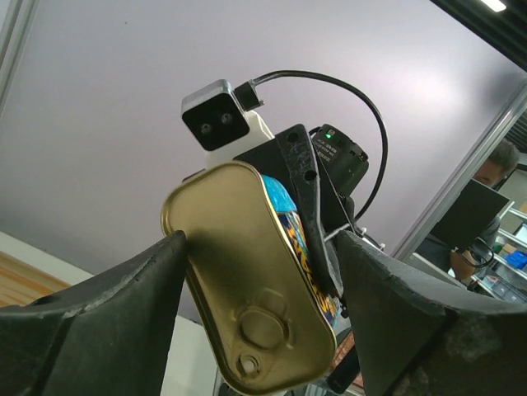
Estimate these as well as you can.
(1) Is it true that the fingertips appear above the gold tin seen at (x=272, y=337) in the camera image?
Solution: yes
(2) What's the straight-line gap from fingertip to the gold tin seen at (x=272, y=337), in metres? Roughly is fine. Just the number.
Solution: 0.04
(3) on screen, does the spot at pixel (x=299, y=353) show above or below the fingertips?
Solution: below
